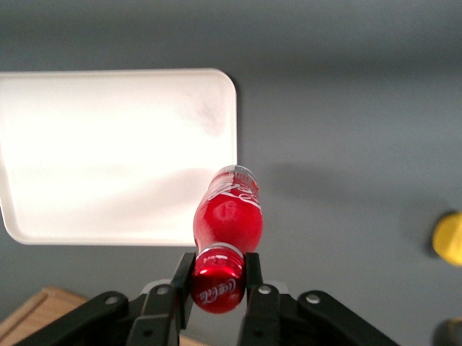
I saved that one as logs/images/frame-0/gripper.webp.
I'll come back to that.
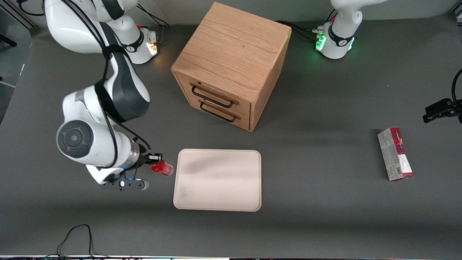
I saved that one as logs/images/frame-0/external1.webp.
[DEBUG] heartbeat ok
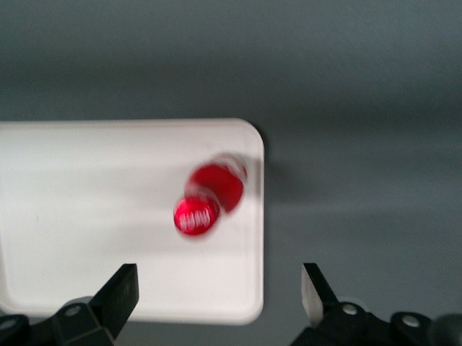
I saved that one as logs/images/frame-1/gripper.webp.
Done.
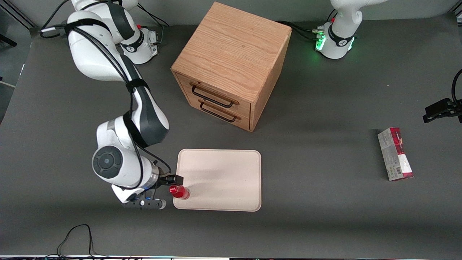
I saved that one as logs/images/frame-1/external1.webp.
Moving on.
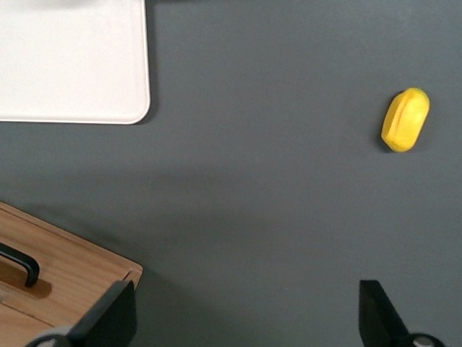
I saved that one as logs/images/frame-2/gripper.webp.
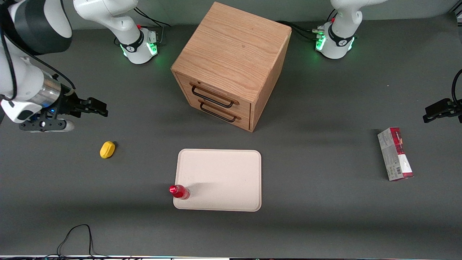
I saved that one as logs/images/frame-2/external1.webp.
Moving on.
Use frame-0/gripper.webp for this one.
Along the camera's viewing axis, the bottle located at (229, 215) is 0.19 metres out.
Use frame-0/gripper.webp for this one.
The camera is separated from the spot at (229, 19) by 0.38 metres.
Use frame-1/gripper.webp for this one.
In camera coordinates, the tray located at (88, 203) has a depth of 0.37 metres.
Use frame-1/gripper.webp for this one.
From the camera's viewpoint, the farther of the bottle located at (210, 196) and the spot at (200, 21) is the spot at (200, 21).
